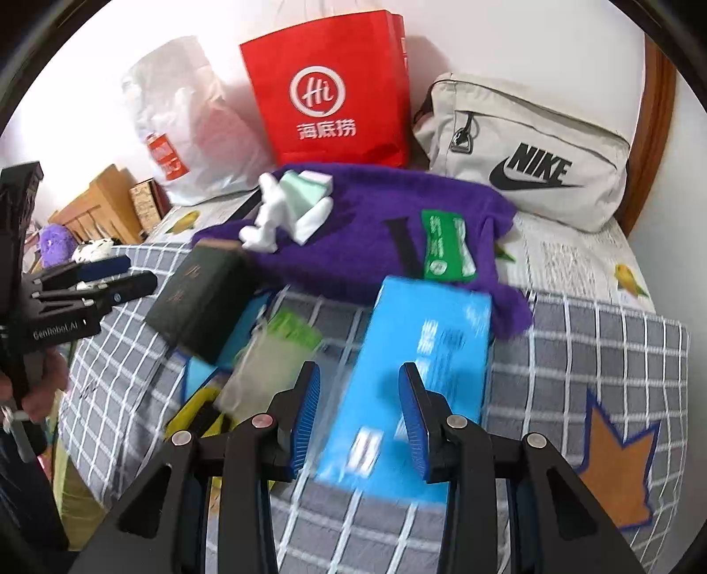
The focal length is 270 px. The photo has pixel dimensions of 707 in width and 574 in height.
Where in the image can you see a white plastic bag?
(186,124)

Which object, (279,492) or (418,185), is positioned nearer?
(279,492)

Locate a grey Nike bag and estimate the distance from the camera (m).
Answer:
(530, 155), 0.268 m

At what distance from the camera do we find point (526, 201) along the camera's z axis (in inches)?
12.16

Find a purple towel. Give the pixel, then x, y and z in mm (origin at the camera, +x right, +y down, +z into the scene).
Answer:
[376, 225], at (21, -94, 333)

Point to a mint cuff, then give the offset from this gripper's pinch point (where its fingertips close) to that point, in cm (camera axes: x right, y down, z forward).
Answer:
[287,212], offset (-8.8, -14.3, 18.2)

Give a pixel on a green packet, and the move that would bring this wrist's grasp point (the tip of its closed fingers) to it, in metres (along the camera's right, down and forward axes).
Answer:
[446, 247], offset (0.096, -0.095, 0.159)

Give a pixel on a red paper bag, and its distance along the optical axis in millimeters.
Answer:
(327, 93), 304 millimeters

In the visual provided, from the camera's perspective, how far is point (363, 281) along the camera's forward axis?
24.1 cm

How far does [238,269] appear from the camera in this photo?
25.8 cm

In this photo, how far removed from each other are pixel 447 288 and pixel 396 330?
5.3cm

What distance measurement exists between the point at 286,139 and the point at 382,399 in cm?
42.6

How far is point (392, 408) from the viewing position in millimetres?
152

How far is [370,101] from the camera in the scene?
0.30 metres

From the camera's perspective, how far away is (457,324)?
178 millimetres

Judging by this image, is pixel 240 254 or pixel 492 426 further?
pixel 240 254

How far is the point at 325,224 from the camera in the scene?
34.5 centimetres

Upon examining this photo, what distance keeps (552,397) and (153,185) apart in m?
1.05

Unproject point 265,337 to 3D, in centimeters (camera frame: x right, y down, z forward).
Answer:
(-7.9, 3.2, 22.1)

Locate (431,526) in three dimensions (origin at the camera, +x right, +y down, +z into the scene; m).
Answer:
(0.053, 0.165, 0.143)

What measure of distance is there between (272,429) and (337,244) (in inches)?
10.53

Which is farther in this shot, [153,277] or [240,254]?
[240,254]

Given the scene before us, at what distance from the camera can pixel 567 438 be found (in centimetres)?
16.0
